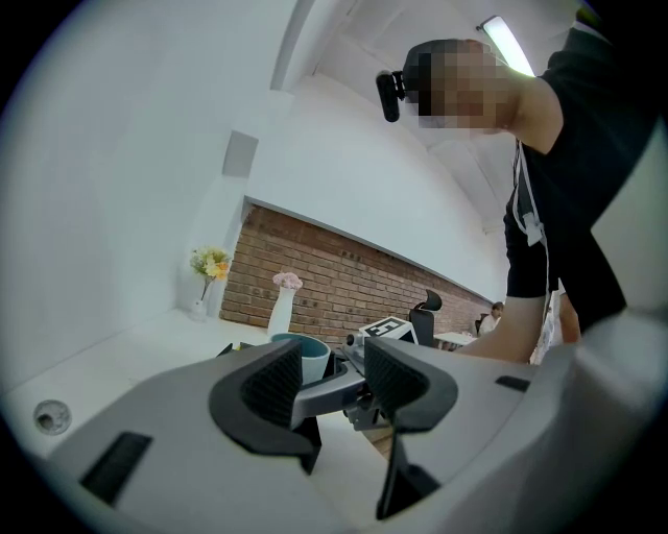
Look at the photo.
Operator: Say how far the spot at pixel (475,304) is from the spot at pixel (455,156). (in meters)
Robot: ~2.56 metres
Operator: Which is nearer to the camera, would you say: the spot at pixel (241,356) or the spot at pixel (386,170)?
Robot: The spot at pixel (241,356), by the look of it.
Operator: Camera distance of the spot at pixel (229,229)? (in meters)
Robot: Roughly 0.67 metres from the viewpoint.
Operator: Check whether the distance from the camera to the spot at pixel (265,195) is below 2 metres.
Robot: yes
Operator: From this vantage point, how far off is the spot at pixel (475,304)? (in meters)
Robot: Roughly 2.36 metres.
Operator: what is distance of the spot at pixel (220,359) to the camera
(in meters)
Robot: 0.07 metres or so.
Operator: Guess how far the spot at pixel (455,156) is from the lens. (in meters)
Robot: Estimated at 1.58 metres.
